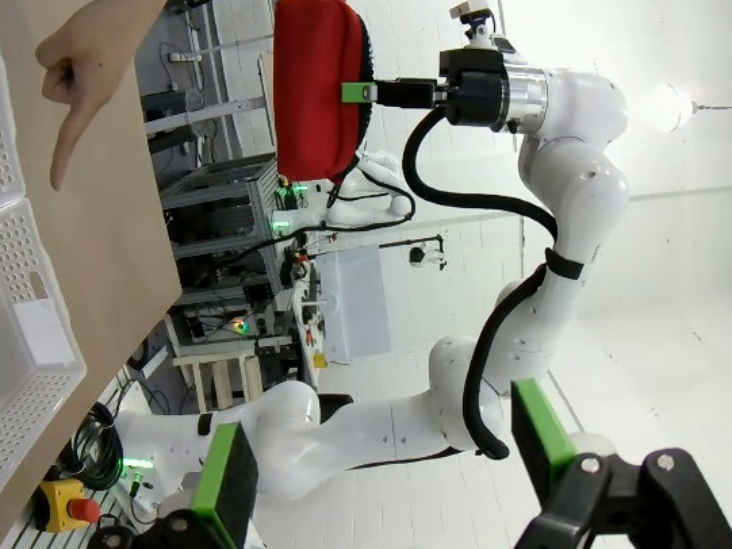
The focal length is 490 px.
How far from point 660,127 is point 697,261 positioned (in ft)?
8.128

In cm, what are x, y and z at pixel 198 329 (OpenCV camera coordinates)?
(-100.6, 33.0, 282.4)

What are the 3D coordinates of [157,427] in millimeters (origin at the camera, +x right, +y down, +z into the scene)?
(-382, 283, 818)

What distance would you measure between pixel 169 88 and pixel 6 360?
3132mm

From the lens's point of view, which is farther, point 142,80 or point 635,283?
point 635,283

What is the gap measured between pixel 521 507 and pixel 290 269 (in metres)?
2.134

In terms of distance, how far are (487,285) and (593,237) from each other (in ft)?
14.483

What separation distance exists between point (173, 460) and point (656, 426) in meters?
3.709

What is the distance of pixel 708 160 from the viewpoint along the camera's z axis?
407.0 cm

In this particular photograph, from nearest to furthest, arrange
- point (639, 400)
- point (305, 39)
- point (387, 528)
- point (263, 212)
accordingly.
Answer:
point (305, 39) → point (263, 212) → point (387, 528) → point (639, 400)

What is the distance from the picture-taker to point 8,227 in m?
0.422

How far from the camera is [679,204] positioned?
4.287m

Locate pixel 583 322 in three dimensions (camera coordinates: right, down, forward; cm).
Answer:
(227.0, 50.4, 477.4)

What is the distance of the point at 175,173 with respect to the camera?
296.8 centimetres

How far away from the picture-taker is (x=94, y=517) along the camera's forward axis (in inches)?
22.79

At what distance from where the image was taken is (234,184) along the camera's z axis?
7.771 ft

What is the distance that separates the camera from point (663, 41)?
3664 millimetres

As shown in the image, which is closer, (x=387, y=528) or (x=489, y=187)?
(x=387, y=528)

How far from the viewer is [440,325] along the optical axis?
493.7 cm

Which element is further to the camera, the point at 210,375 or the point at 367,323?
the point at 210,375

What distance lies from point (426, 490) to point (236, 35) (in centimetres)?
402.9

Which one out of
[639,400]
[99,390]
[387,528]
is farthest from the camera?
[639,400]

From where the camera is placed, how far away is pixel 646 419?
11.043 ft
